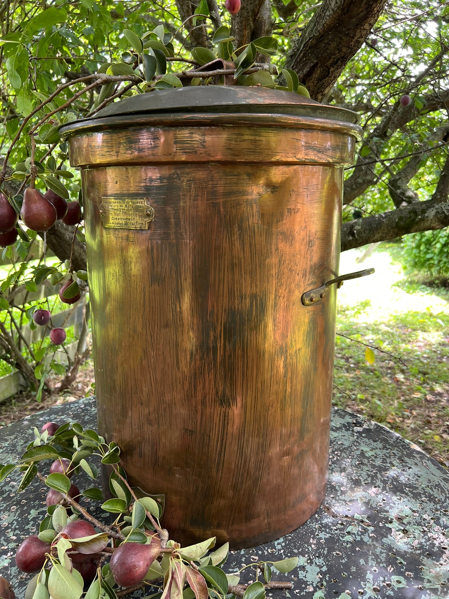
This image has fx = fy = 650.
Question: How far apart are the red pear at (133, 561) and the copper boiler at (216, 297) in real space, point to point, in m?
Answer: 0.332 m

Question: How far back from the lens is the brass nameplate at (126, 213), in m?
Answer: 0.851 m

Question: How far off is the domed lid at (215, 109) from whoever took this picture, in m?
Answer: 0.783 m

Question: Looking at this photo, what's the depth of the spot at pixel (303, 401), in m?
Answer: 0.928 m

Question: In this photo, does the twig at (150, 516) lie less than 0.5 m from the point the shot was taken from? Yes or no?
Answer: No

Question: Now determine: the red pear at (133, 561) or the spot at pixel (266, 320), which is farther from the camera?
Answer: The spot at pixel (266, 320)

